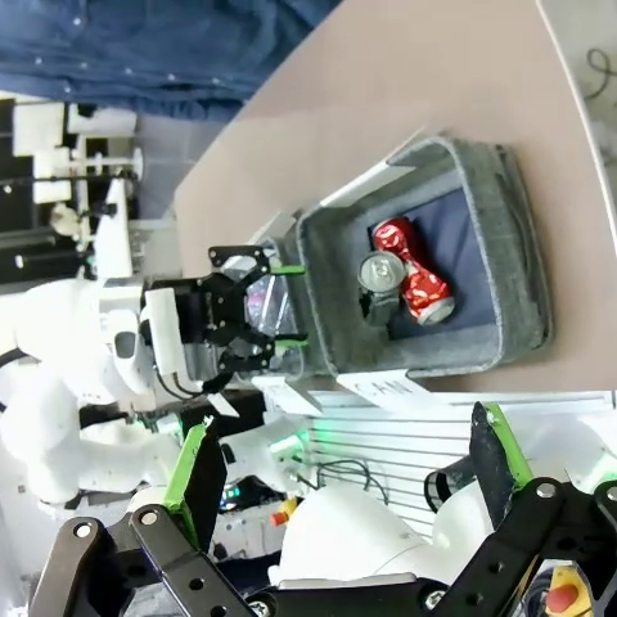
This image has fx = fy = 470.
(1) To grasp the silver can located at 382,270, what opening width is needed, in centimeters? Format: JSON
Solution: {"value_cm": 5.4}
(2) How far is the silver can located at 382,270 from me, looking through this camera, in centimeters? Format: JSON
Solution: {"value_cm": 53.4}
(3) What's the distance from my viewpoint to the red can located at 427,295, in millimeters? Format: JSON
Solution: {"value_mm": 530}
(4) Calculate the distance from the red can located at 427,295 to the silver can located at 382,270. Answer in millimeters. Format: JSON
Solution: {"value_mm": 59}
